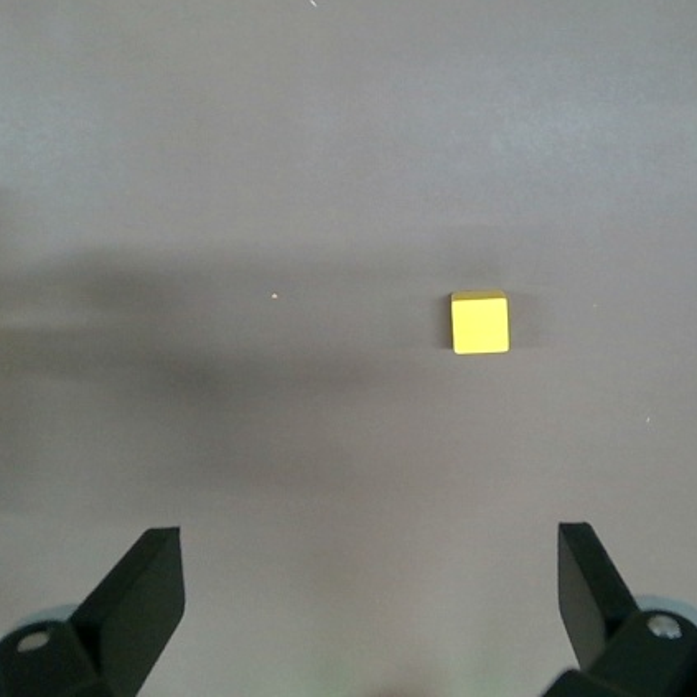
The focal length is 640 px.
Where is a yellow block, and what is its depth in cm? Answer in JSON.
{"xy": [480, 310], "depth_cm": 57.6}
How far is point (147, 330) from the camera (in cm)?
63.8
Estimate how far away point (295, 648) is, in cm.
69.8
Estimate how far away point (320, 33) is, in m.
0.577
